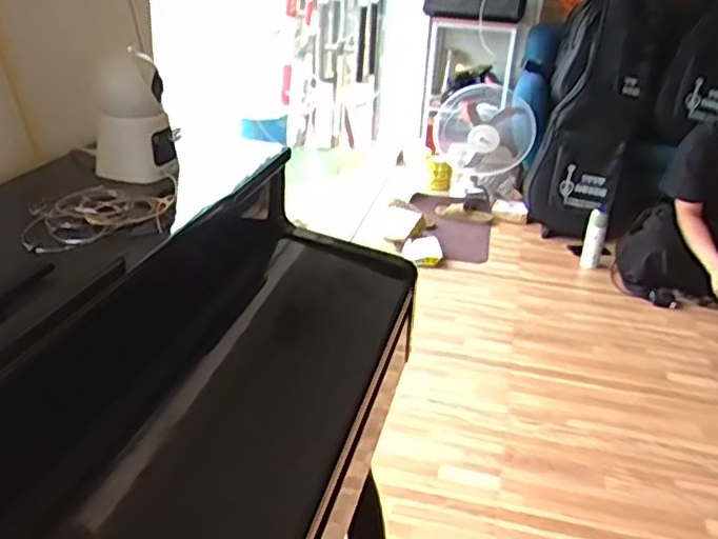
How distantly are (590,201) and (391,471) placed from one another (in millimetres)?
1395

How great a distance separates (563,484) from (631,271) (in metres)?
0.990

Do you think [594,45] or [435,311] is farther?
[594,45]

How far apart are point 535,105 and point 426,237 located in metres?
0.639

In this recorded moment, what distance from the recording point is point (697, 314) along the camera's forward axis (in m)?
2.147

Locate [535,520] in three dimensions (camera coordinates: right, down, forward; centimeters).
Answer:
(38.4, 54.6, 150.7)

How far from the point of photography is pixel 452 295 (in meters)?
2.324

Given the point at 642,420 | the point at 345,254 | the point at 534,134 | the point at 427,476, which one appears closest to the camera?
the point at 345,254

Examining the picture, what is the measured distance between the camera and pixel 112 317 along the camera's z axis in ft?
3.501

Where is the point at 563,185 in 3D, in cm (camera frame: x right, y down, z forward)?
(73.7, -30.1, 249.2)

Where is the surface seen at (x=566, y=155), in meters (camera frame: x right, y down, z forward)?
(0.732, -0.402, 2.439)

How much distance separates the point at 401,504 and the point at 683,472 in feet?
2.215

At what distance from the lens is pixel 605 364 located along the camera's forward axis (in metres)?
1.936

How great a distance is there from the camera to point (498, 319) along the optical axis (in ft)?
7.160

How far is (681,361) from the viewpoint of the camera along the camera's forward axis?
6.447 ft

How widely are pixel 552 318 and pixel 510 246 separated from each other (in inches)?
19.61

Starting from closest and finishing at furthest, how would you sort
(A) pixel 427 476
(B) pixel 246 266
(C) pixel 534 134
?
1. (B) pixel 246 266
2. (A) pixel 427 476
3. (C) pixel 534 134

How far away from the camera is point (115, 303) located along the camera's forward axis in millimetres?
1047

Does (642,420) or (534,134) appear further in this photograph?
(534,134)

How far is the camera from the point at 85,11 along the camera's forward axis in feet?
2.590

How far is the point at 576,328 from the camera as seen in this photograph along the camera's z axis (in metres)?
2.083

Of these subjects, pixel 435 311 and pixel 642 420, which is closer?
pixel 642 420

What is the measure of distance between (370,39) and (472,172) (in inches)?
31.31
